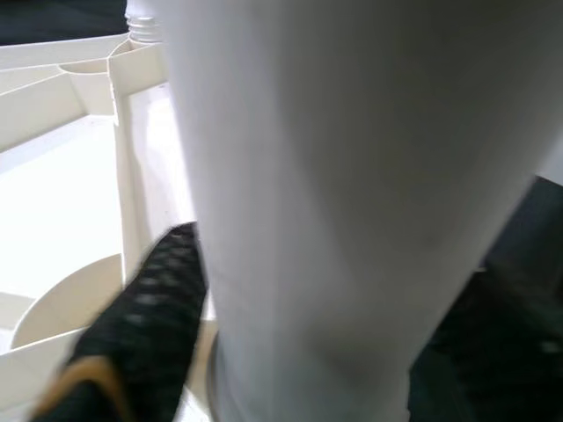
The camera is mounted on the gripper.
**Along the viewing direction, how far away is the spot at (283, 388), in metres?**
Around 0.062m.

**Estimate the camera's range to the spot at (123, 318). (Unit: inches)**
Around 2.4in.

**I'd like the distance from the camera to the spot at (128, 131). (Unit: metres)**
Around 0.286m.

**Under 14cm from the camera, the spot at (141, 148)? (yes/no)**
No.

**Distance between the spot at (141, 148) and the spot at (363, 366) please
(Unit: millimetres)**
Around 251mm.

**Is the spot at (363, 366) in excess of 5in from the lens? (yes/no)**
No.

